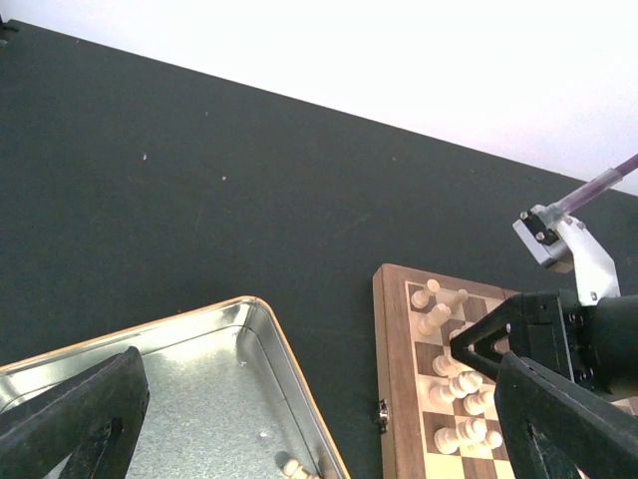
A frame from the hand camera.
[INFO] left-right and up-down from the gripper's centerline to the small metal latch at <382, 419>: right by 0.047 meters, then down by 0.191 meters
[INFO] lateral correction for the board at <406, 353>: right
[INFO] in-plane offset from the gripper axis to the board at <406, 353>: right by 0.072 meters, then down by 0.164 meters
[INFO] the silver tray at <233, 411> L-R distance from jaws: left by 0.068 meters
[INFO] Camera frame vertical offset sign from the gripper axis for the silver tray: down
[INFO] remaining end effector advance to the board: 0.195 meters
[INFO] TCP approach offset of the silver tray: 0.135 meters
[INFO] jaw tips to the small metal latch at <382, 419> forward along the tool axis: 0.148 meters
